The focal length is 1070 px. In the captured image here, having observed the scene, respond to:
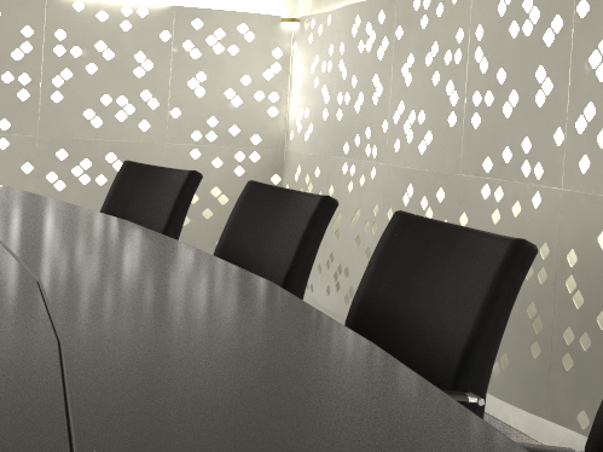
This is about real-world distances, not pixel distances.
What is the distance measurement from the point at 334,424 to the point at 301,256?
124 cm

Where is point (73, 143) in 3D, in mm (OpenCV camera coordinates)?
(-1045, -378, 4875)

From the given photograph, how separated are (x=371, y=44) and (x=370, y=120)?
31cm

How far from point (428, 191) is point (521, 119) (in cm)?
60

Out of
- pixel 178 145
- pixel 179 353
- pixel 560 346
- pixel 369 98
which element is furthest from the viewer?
pixel 178 145

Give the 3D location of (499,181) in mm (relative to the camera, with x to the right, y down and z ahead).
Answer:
(623, -140, 3379)

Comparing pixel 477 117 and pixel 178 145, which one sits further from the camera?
pixel 178 145

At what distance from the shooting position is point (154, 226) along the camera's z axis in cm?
283

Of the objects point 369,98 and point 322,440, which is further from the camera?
point 369,98

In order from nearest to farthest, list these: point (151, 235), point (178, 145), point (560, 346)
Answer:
point (151, 235), point (560, 346), point (178, 145)

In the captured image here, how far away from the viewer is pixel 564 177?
301cm

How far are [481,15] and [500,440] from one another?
2747 mm

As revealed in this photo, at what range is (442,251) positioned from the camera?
1709mm

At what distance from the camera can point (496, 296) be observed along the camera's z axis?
4.89 ft

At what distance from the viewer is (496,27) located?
11.0 ft

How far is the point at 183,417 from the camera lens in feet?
2.86

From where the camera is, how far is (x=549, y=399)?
10.1 feet

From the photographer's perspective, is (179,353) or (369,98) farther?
(369,98)

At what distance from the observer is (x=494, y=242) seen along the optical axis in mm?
1569

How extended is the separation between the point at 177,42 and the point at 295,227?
2.98 metres

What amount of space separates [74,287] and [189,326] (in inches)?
11.2

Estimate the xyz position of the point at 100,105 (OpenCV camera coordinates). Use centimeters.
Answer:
(-93, -55, 490)

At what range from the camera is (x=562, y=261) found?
301 cm
